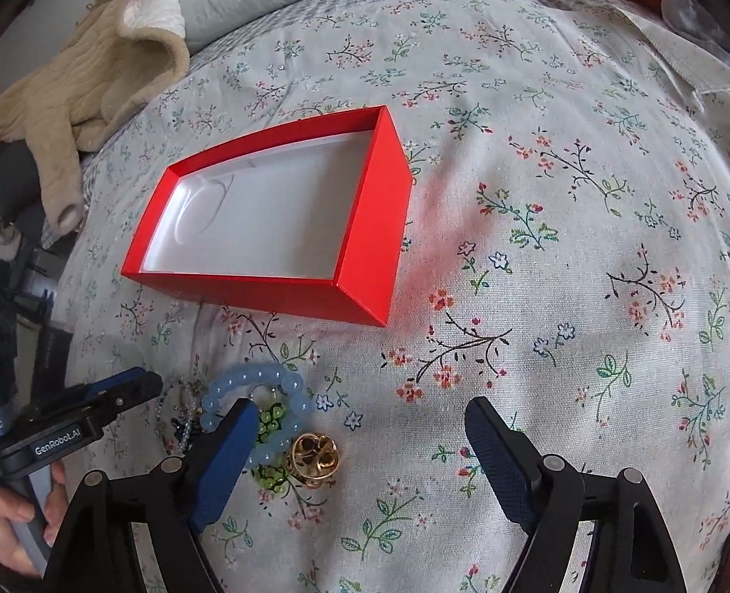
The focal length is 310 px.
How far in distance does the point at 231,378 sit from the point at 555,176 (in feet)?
0.732

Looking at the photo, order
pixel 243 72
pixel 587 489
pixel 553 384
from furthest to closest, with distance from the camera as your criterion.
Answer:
pixel 243 72, pixel 553 384, pixel 587 489

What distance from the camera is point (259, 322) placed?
170mm

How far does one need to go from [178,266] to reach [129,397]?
9.2 centimetres

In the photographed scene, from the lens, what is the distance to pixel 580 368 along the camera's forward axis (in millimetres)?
111

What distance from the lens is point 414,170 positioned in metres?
0.176

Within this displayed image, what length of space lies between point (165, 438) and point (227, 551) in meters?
0.098

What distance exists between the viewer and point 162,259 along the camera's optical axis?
0.581 ft

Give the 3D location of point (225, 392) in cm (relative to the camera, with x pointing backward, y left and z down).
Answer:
(-16.2, 8.2, 5.5)

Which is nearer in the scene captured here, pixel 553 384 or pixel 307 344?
pixel 553 384

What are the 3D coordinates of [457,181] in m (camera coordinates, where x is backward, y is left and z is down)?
(-0.162, -0.053, -0.066)

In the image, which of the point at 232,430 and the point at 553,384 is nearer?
the point at 232,430

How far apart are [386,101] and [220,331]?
0.205m

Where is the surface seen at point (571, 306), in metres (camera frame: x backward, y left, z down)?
(-0.122, -0.097, 0.003)

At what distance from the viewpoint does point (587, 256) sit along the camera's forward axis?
12.6 centimetres

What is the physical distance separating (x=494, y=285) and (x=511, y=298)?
0.011 m

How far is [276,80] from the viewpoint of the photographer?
29.2cm

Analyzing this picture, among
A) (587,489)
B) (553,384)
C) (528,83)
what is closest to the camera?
(587,489)

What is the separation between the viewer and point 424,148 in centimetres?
17.9

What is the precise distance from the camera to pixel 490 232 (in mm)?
145

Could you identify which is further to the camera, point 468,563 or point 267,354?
point 267,354

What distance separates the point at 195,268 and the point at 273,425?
9.9cm

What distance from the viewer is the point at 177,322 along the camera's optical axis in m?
0.205
